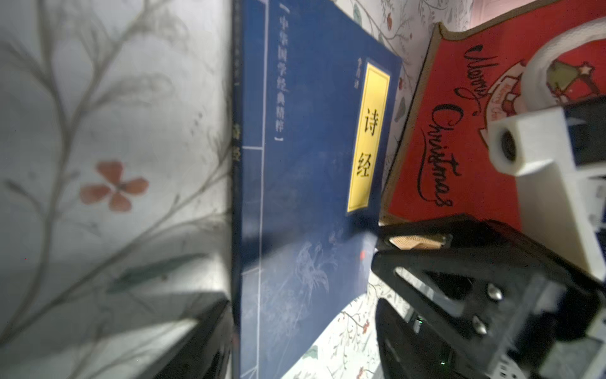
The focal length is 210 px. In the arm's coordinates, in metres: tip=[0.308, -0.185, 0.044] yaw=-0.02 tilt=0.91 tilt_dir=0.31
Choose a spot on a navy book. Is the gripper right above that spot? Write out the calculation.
Navy book: pixel (316, 74)
Going straight down, the gripper lands at: (272, 289)
Error right in the image ≈ 0.029 m
Error up in the image ≈ 0.099 m
Image right, in the arm's axes = (cos(yaw), sin(yaw)) = (cos(-0.02), sin(-0.02)) = (1.000, -0.020)
Image up, in the arm's axes = (-sin(yaw), cos(yaw)) = (0.020, 1.000)
Move = error right · image right + error up · image up = 0.029 · (1.000, -0.020) + 0.099 · (0.020, 1.000) = (0.031, 0.098) m
New position = tip + move = (0.308, -0.185) + (0.031, 0.098) = (0.339, -0.087) m
Length of the move = √(0.031² + 0.098²) = 0.103 m
Lined up (within 0.02 m)? 0.103 ≥ 0.02, so no
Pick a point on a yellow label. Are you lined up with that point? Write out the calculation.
Yellow label: pixel (377, 79)
Going straight down, the gripper lands at: (272, 289)
Error right in the image ≈ 0.093 m
Error up in the image ≈ 0.108 m
Image right, in the arm's axes = (cos(yaw), sin(yaw)) = (cos(-0.02), sin(-0.02)) = (1.000, -0.020)
Image up, in the arm's axes = (-sin(yaw), cos(yaw)) = (0.020, 1.000)
Move = error right · image right + error up · image up = 0.093 · (1.000, -0.020) + 0.108 · (0.020, 1.000) = (0.095, 0.106) m
New position = tip + move = (0.308, -0.185) + (0.095, 0.106) = (0.403, -0.079) m
Length of the move = √(0.095² + 0.106²) = 0.142 m
Lined up (within 0.02 m)? 0.142 ≥ 0.02, so no
